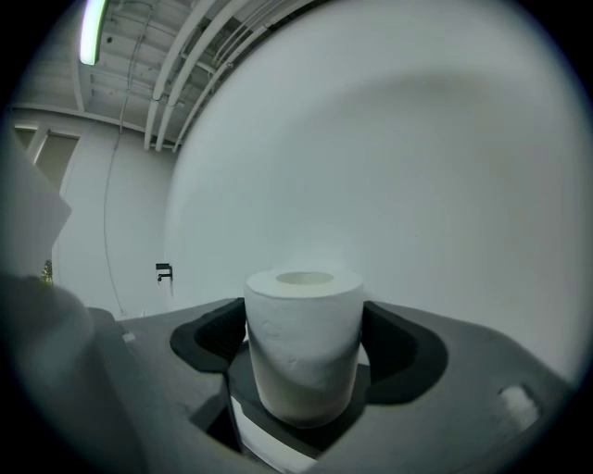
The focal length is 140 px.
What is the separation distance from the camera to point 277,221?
18.0 cm

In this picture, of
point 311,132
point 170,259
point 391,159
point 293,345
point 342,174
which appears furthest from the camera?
point 170,259

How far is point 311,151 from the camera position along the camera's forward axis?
15.8 cm

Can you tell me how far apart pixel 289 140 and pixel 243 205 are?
13.0cm

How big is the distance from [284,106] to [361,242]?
0.867ft

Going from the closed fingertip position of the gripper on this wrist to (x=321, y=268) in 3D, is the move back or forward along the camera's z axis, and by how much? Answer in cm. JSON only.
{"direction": "forward", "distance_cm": 3.2}

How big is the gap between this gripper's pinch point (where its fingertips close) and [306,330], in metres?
0.046

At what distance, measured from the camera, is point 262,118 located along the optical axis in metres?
0.234

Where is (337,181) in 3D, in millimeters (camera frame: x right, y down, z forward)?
(41, -54, 137)

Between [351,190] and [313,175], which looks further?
[313,175]

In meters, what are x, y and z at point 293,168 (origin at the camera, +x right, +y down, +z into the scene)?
(-0.006, -0.087, 0.173)

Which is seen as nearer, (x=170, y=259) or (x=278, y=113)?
(x=278, y=113)

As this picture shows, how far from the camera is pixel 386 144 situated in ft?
0.356

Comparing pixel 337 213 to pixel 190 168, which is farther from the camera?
pixel 190 168

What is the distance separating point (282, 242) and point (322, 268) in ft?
0.203

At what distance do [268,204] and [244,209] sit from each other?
6.1 centimetres

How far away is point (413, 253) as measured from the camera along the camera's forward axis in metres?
0.094

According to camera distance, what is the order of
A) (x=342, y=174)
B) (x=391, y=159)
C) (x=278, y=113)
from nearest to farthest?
(x=391, y=159) → (x=342, y=174) → (x=278, y=113)

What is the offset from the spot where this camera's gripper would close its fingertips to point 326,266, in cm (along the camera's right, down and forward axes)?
(3.6, -2.1, 3.0)

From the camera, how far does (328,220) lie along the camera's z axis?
14.0 cm

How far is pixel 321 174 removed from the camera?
14.9cm

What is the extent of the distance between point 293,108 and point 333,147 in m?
0.128

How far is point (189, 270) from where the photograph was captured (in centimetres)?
43.2

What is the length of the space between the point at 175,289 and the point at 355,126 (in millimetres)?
1060

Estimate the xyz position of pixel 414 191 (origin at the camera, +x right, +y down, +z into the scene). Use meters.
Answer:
(0.098, -0.037, 0.095)

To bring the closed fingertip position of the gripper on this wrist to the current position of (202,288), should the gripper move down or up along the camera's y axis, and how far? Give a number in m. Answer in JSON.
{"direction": "down", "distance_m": 0.101}

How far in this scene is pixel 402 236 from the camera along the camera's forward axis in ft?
0.328
